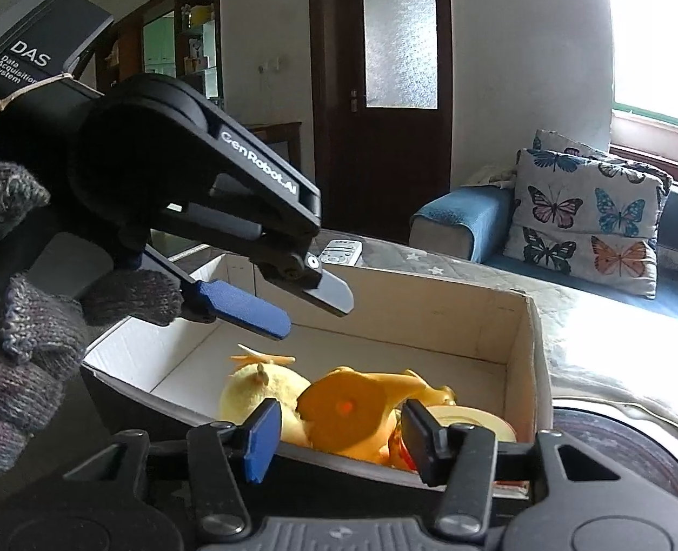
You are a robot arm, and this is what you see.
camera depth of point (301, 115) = 2330 millimeters
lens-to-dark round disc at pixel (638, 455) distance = 213 millimeters
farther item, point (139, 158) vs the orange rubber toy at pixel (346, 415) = the orange rubber toy at pixel (346, 415)
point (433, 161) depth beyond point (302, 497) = 1969 millimeters
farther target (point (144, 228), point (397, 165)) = point (397, 165)
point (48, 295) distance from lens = 97 millimeters
